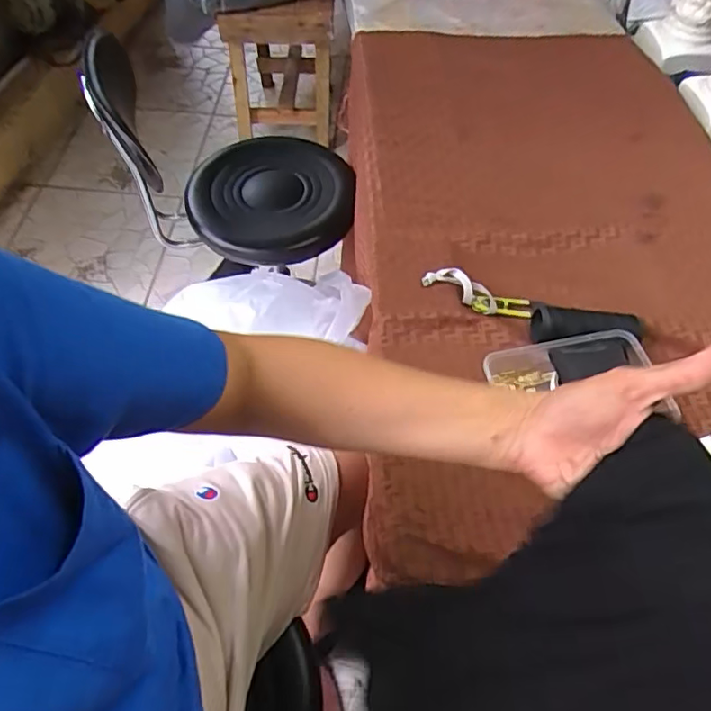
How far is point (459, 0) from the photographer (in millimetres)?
1113

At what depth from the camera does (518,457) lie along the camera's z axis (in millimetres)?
377

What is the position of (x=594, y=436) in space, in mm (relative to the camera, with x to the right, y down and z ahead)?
(152, 51, 360)

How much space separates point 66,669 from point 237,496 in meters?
0.321

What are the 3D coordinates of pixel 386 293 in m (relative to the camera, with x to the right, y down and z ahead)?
(0.036, -0.072, 0.661)

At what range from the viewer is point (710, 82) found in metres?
0.965

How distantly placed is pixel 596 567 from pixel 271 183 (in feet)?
3.024

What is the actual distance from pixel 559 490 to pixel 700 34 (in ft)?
3.624

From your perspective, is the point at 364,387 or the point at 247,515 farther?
the point at 247,515

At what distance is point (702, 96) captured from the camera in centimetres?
97.5

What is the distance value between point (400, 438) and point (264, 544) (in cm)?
26.3

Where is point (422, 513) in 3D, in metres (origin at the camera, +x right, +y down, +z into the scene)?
(0.063, 0.148, 0.531)

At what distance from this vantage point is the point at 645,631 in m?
0.324

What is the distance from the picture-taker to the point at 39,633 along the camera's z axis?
0.287 meters

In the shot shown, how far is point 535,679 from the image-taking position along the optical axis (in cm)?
35.4

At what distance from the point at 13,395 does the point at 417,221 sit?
1.759 feet

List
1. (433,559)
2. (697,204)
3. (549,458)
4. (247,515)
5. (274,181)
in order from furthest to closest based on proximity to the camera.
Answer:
(274,181) → (697,204) → (247,515) → (433,559) → (549,458)

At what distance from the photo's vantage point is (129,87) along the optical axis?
97.5 cm

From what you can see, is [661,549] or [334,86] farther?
[334,86]

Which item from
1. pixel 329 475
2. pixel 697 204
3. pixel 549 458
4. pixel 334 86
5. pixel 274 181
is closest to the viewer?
pixel 549 458

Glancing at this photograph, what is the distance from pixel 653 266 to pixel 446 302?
271 mm

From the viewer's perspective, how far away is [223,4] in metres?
1.445

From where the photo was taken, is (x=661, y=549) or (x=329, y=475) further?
(x=329, y=475)
